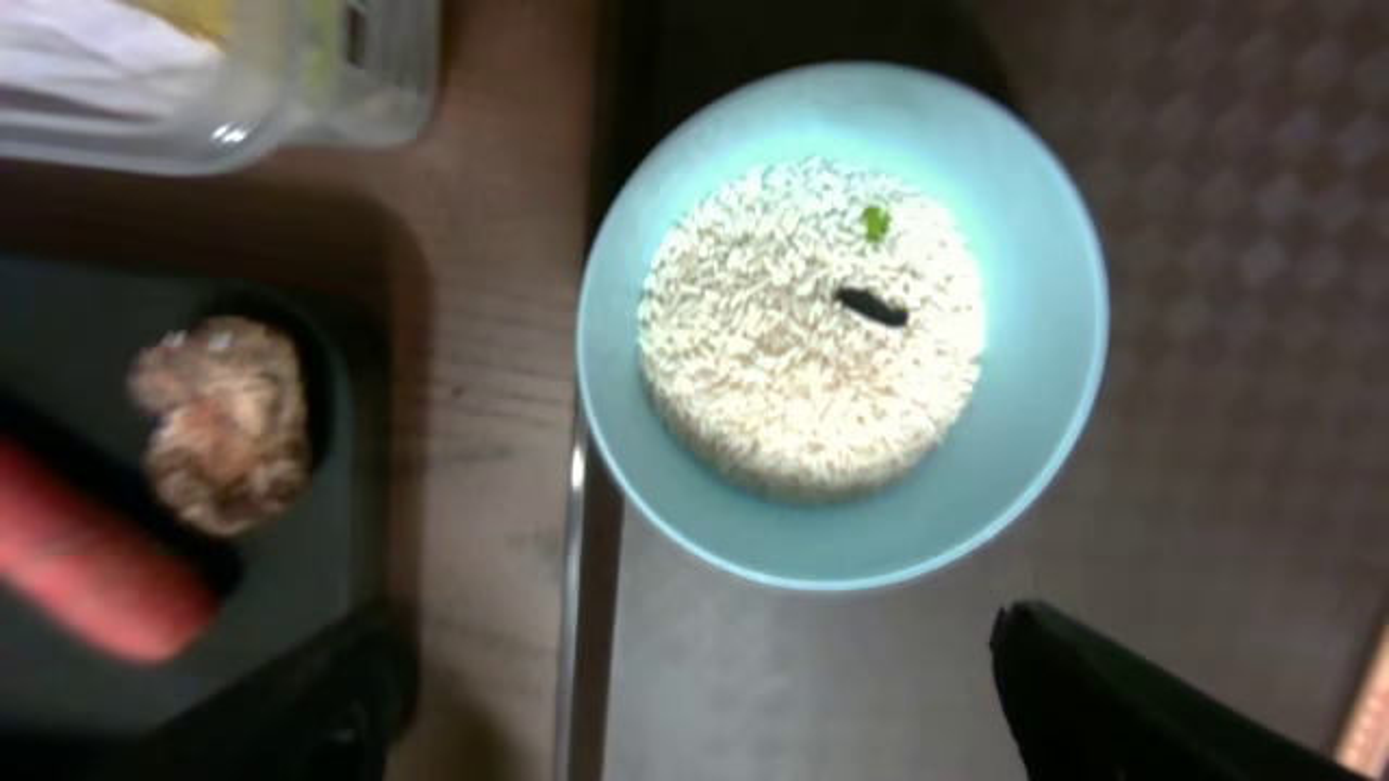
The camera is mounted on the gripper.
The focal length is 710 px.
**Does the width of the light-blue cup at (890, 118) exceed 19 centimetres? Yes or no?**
No

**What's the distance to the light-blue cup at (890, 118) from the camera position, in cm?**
16 centimetres

